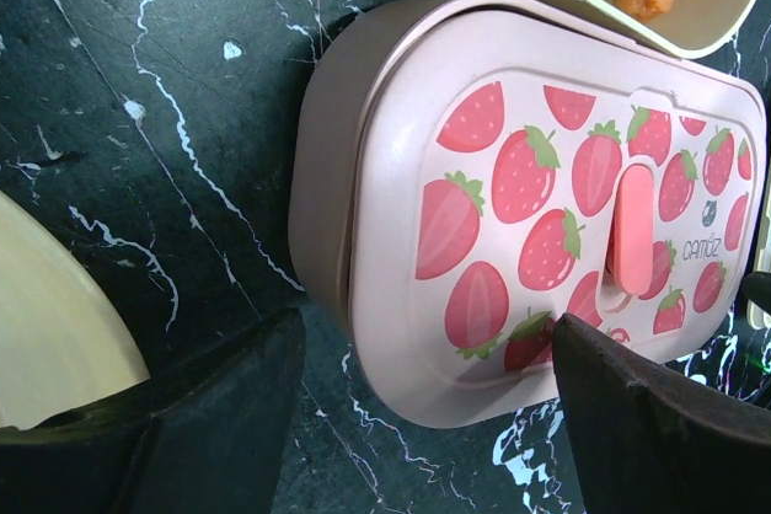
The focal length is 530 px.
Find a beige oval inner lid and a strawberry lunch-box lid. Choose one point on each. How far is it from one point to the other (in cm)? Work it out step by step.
Beige oval inner lid: pixel (28, 354), depth ≈ 11.8 cm
Strawberry lunch-box lid: pixel (533, 158), depth ≈ 12.8 cm
Difference in the image plane ≈ 12.4 cm
Depth difference = 12.8 - 11.8 = 1.0 cm
Straight-line distance = √(difference in the image plane² + depth difference²) = √(12.4² + 1.0²) = 12.4 cm
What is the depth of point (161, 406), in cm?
7.9
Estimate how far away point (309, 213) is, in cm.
13.0
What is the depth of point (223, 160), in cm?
13.7
